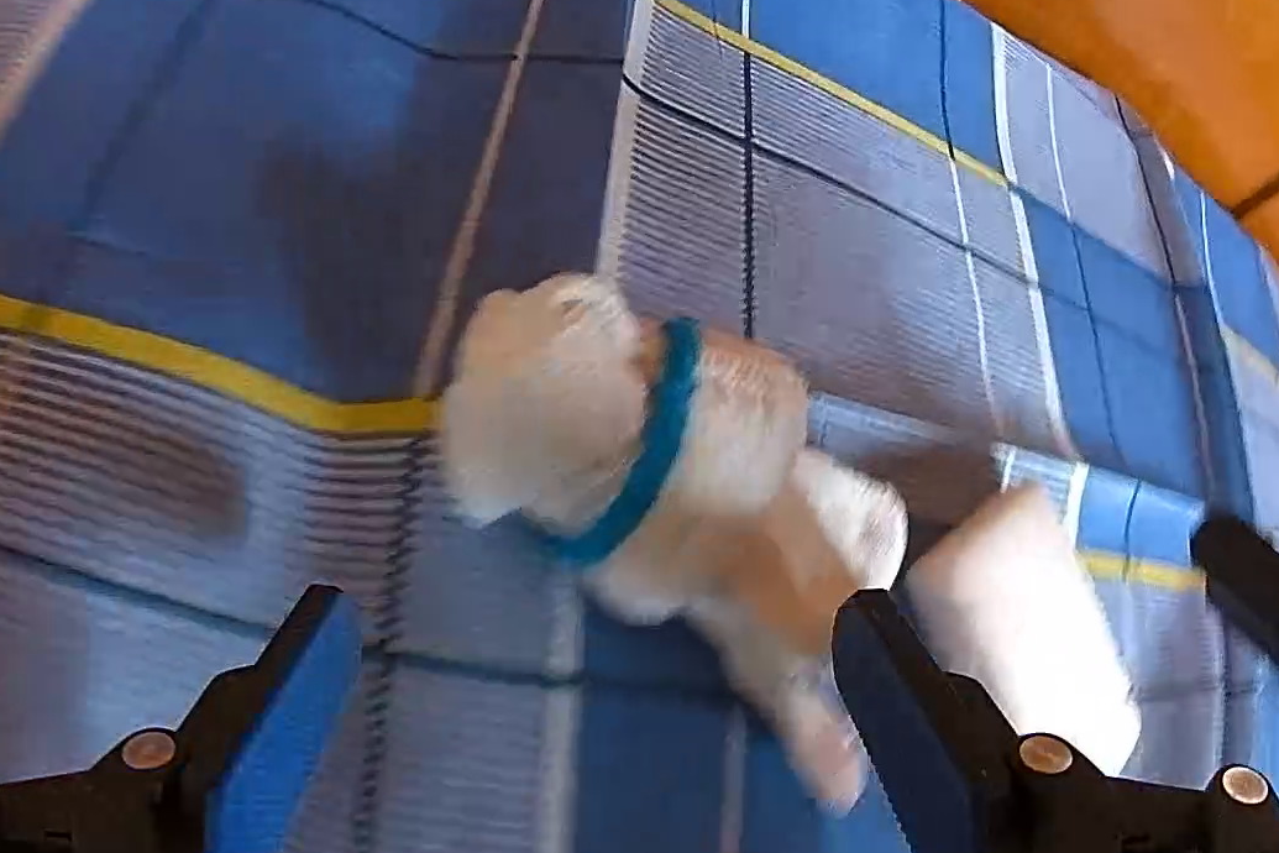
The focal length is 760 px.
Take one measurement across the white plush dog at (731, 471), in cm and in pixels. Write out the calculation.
Real size ≈ 5.1 cm
Endpoints: (616, 616), (803, 383)
Size in the image = √((803 - 616)² + (616 - 383)²) = 299 px
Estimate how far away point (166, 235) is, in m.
0.147
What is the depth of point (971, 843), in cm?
6.2
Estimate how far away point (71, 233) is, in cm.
13.9
